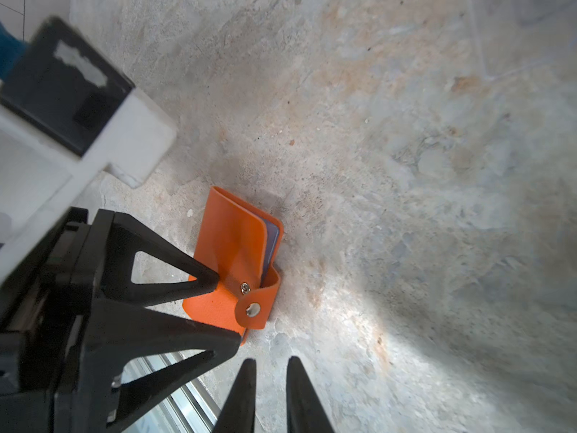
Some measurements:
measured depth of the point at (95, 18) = 33.4 cm
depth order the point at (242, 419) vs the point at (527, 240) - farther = the point at (527, 240)
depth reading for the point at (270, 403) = 17.1 cm
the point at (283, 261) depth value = 16.7 cm
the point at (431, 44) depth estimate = 12.6 cm
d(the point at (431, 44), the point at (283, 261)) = 13.3 cm
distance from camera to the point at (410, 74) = 13.1 cm
